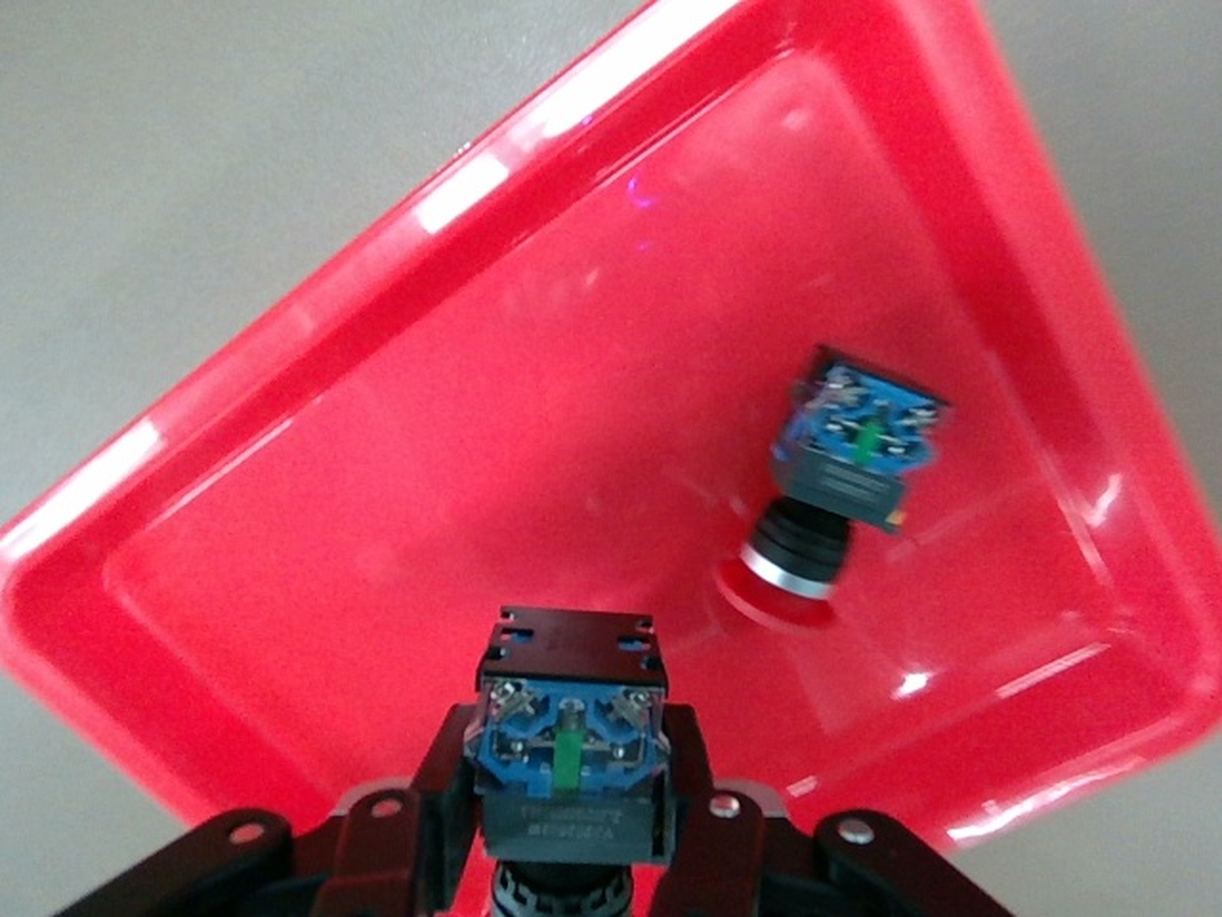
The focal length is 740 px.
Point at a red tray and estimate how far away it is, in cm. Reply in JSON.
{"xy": [480, 440], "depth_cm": 23.1}
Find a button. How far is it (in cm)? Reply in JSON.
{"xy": [571, 738], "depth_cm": 12.8}
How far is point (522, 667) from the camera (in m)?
0.134
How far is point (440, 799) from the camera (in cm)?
12.3
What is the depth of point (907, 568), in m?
0.241
